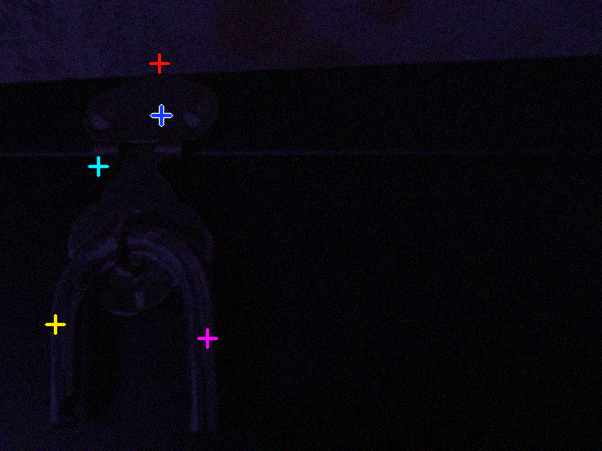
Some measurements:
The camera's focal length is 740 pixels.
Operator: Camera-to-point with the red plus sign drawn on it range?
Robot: 33.3 cm
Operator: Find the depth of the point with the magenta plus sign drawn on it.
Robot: 9.9 cm
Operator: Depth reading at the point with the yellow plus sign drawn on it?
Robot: 10.6 cm
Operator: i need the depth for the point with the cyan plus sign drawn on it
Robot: 11.8 cm
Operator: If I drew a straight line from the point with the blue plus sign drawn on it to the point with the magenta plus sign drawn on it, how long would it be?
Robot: 3.7 cm
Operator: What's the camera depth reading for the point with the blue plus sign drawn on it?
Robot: 11.4 cm
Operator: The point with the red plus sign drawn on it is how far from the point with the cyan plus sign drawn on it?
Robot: 22.7 cm
